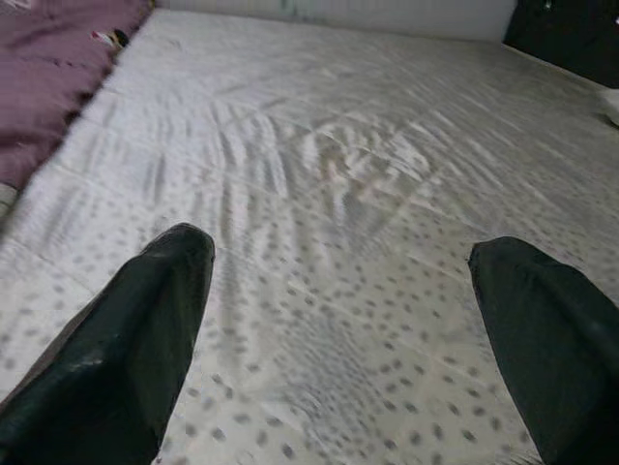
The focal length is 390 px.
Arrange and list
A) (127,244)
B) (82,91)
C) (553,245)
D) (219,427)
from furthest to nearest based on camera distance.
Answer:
(82,91) → (553,245) → (127,244) → (219,427)

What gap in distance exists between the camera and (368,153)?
567mm

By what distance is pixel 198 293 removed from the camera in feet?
0.295

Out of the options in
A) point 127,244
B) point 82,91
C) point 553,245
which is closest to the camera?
point 127,244

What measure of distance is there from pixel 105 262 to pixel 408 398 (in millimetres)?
263

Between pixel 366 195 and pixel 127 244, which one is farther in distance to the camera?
pixel 366 195

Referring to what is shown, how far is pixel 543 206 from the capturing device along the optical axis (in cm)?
50.8

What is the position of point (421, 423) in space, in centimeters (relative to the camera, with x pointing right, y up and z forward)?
(7.2, -12.7, 25.2)

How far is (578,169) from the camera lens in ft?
2.070

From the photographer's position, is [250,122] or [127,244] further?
[250,122]

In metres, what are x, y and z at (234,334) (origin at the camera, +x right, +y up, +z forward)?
(-0.055, -0.079, 0.289)

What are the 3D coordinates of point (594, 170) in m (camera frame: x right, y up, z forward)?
(0.462, 0.091, 0.638)

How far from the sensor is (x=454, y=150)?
617 millimetres

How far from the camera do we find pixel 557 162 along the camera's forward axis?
25.20 inches

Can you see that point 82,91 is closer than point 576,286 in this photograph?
No

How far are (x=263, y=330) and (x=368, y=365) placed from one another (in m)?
0.081

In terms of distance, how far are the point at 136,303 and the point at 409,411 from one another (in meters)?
0.243

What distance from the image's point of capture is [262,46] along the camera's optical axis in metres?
0.986

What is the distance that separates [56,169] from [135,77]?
13.00 inches

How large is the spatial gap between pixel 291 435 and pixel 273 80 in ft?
2.230

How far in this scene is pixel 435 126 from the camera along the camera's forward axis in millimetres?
691

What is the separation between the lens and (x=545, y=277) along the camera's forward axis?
0.075 m

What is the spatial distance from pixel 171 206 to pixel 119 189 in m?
0.065
